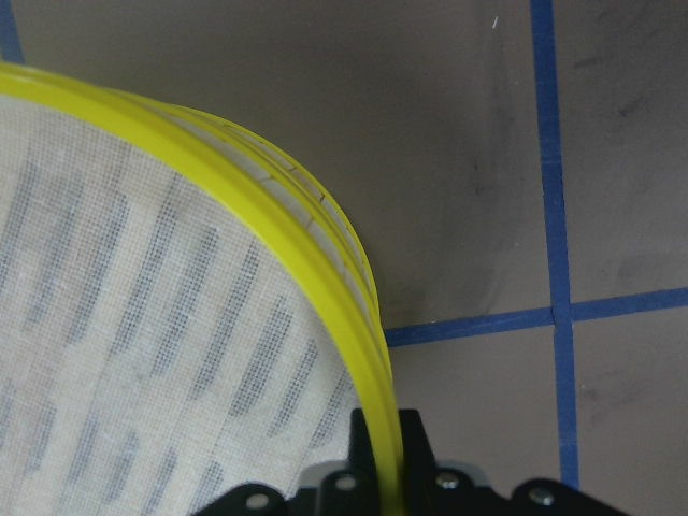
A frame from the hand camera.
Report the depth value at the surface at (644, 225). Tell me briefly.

24 cm from the camera.

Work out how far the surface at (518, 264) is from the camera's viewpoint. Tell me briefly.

About 25 cm.

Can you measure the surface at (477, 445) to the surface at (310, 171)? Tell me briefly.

Around 17 cm.

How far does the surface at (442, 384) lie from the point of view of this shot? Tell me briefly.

The camera is 26 cm from the surface at (442, 384).

